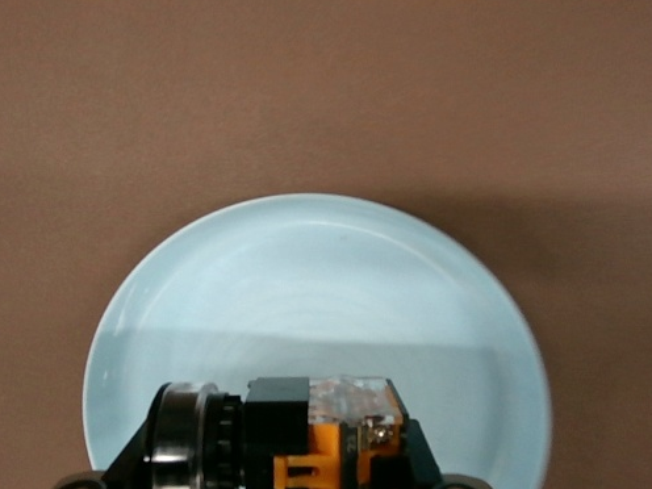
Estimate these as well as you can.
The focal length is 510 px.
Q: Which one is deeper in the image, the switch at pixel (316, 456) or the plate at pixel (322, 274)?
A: Between the switch at pixel (316, 456) and the plate at pixel (322, 274), the one that lies farther from the camera is the plate.
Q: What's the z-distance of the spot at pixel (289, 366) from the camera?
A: The spot at pixel (289, 366) lies at roughly 21.2 cm from the camera.
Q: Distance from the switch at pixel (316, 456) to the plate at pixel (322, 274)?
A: The plate at pixel (322, 274) and the switch at pixel (316, 456) sit about 9.4 cm from each other.
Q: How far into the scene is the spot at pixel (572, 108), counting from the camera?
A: The spot at pixel (572, 108) is at a depth of 19.9 cm.
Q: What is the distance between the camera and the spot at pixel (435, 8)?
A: The spot at pixel (435, 8) is at a depth of 19.7 cm.
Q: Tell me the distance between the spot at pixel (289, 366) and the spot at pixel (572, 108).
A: Measured point to point, the spot at pixel (289, 366) and the spot at pixel (572, 108) are 15.1 cm apart.
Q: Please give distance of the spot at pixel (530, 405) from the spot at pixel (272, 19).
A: The straight-line distance between the spot at pixel (530, 405) and the spot at pixel (272, 19) is 18.0 cm.
